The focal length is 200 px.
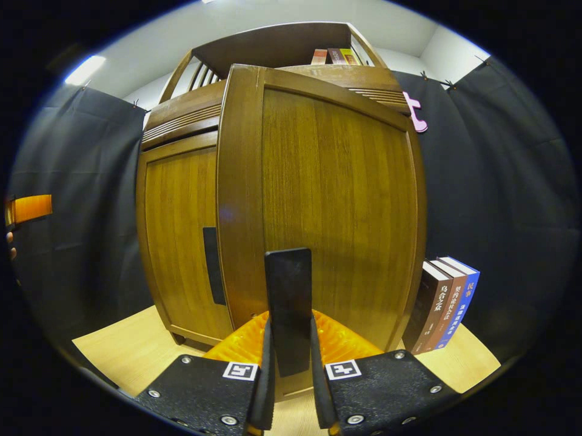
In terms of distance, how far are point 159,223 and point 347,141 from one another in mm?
386

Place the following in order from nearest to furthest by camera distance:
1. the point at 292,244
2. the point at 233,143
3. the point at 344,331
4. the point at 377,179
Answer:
the point at 344,331
the point at 233,143
the point at 292,244
the point at 377,179

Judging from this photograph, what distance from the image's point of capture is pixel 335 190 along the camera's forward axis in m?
0.196

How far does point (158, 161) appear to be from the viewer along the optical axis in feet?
1.073

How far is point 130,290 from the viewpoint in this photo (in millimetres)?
716

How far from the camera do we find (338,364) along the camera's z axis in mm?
64

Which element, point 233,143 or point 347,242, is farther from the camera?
point 347,242

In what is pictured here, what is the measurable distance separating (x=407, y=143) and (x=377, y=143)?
0.243 feet

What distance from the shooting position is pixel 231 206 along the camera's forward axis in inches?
5.83

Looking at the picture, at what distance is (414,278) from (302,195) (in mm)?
247

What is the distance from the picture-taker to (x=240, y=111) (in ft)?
0.476

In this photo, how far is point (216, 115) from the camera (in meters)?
0.312

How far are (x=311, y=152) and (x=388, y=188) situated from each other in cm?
11.8

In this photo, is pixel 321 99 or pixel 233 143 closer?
pixel 233 143

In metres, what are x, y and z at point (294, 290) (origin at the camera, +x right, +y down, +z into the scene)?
(0.003, 0.055, 0.122)

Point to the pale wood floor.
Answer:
(138,354)

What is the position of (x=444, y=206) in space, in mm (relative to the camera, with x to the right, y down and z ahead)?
(729, -66, 710)

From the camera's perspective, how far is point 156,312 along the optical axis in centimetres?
58.6
